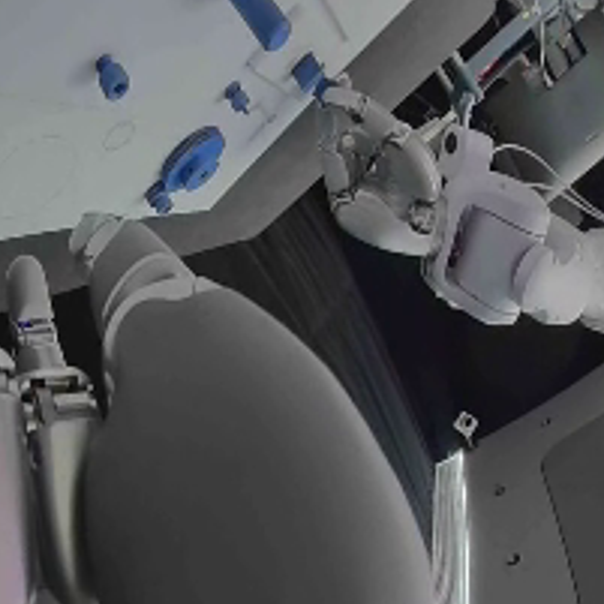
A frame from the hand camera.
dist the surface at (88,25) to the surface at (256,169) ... 0.384 m.
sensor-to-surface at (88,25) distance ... 0.131 m.
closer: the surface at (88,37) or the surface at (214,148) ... The surface at (88,37).
